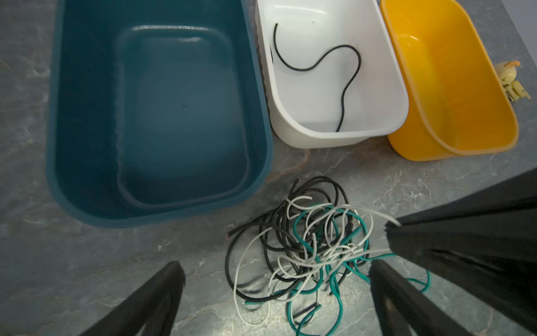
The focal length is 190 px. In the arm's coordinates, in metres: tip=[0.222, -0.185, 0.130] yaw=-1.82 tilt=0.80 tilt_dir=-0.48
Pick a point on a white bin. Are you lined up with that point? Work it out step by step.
White bin: at (319, 136)
Spot straight below the gripper: (245, 250)
Offset right in the picture ≈ 0.061 m
Offset up in the picture ≈ 0.100 m
Picture right, in the arm's axes = (cos(yaw), sin(yaw)) = (cos(-1.82), sin(-1.82)) = (-0.247, -0.969)
Picture up, in the arm's axes = (-sin(yaw), cos(yaw)) = (0.969, -0.247)
Move = offset right × picture right + offset up × picture up = 0.061 × (-0.247, -0.969) + 0.100 × (0.969, -0.247) = (0.082, -0.084) m
Goal = tip + move = (0.222, -0.185) + (0.082, -0.084) = (0.304, -0.269) m
Length of the move = √(0.082² + (-0.084)²) = 0.117 m
Lined up (within 0.02 m)? 0.117 ≥ 0.02, so no
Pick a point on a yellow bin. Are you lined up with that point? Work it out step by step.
Yellow bin: at (453, 87)
Spot straight below the gripper: (245, 250)
Offset right in the picture ≈ 0.331 m
Offset up in the picture ≈ 0.228 m
Picture right, in the arm's axes = (cos(yaw), sin(yaw)) = (cos(-1.82), sin(-1.82)) = (-0.247, -0.969)
Picture up, in the arm's axes = (-sin(yaw), cos(yaw)) = (0.969, -0.247)
Move = offset right × picture right + offset up × picture up = 0.331 × (-0.247, -0.969) + 0.228 × (0.969, -0.247) = (0.139, -0.377) m
Goal = tip + move = (0.222, -0.185) + (0.139, -0.377) = (0.361, -0.562) m
Length of the move = √(0.139² + (-0.377)²) = 0.402 m
Lined up (within 0.02 m)? 0.402 ≥ 0.02, so no
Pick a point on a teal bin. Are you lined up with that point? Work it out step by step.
Teal bin: at (157, 116)
Spot straight below the gripper: (245, 250)
Offset right in the picture ≈ -0.106 m
Offset up in the picture ≈ 0.136 m
Picture right, in the arm's axes = (cos(yaw), sin(yaw)) = (cos(-1.82), sin(-1.82)) = (-0.247, -0.969)
Picture up, in the arm's axes = (-sin(yaw), cos(yaw)) = (0.969, -0.247)
Move = offset right × picture right + offset up × picture up = -0.106 × (-0.247, -0.969) + 0.136 × (0.969, -0.247) = (0.158, 0.069) m
Goal = tip + move = (0.222, -0.185) + (0.158, 0.069) = (0.380, -0.116) m
Length of the move = √(0.158² + 0.069²) = 0.172 m
Lined up (within 0.02 m)? 0.172 ≥ 0.02, so no
